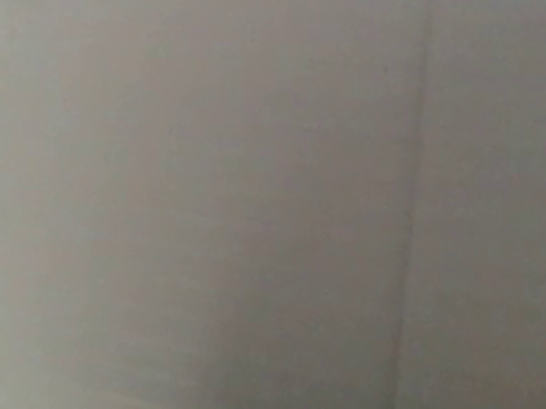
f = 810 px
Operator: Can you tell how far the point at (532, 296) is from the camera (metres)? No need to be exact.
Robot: 0.09 metres
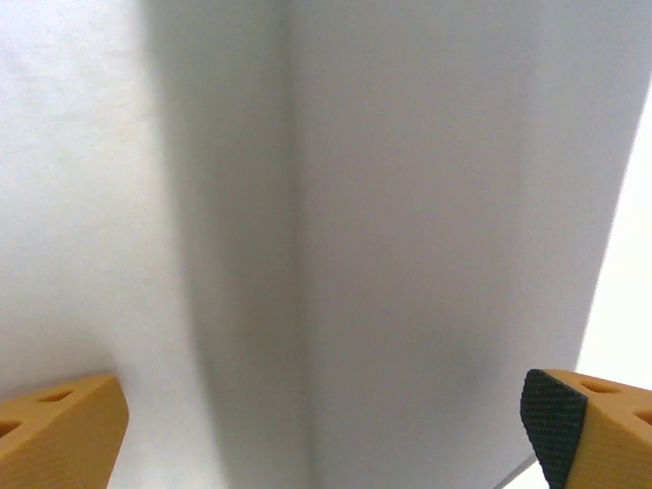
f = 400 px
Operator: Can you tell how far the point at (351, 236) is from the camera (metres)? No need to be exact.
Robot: 0.11 metres
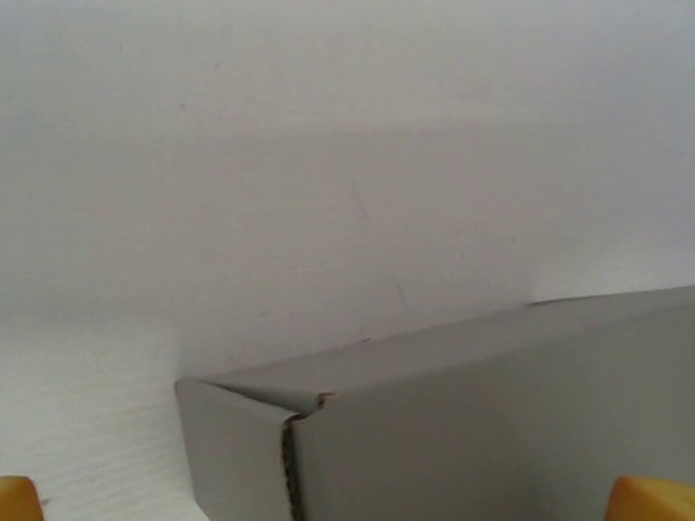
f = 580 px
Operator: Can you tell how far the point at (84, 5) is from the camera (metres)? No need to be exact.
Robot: 0.18 metres
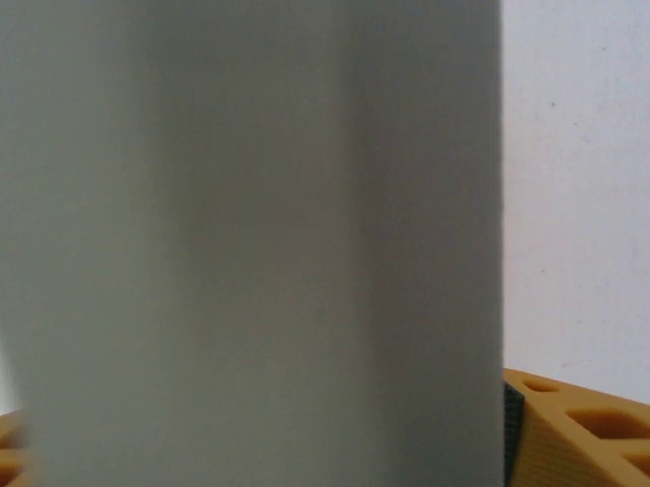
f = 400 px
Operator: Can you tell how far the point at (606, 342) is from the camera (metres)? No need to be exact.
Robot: 0.16 metres
